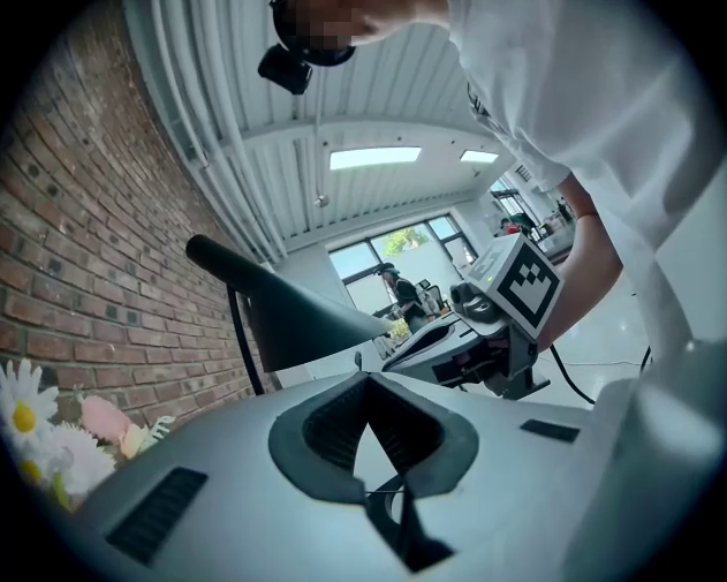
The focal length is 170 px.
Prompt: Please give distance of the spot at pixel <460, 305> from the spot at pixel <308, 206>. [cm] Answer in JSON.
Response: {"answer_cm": 270.3}

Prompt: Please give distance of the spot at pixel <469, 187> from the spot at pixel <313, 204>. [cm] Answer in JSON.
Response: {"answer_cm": 407.5}

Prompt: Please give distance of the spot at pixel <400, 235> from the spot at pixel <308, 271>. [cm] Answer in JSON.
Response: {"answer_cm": 207.0}

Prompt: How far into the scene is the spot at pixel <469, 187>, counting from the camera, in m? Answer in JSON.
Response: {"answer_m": 3.767}

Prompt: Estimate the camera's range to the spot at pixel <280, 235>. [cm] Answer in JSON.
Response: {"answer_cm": 267.0}

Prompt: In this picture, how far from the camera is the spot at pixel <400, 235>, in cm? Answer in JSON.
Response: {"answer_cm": 358.9}

